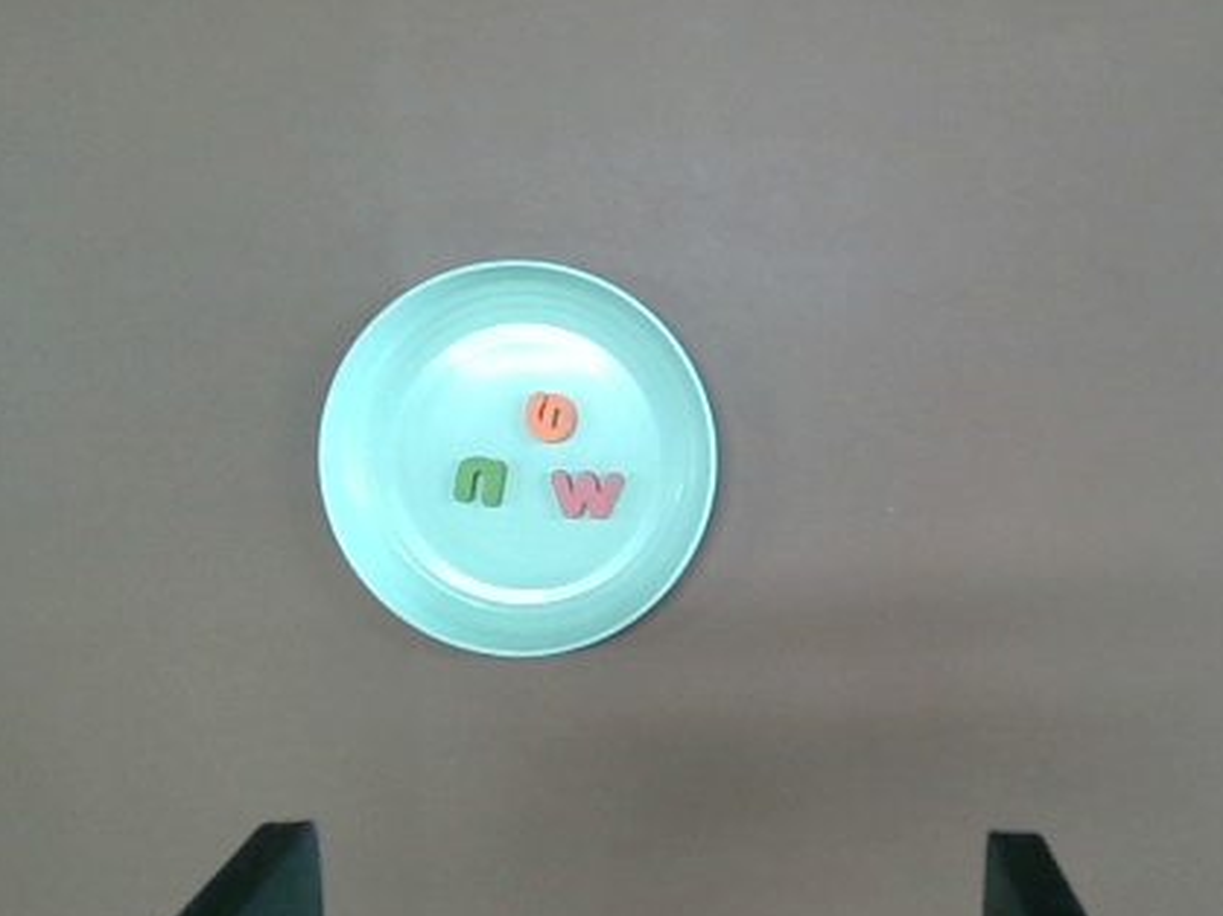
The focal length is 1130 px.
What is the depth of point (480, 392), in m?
0.582
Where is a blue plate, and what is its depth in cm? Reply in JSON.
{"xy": [518, 436], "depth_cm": 58.3}
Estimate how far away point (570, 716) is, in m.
0.595
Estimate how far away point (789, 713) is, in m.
0.594
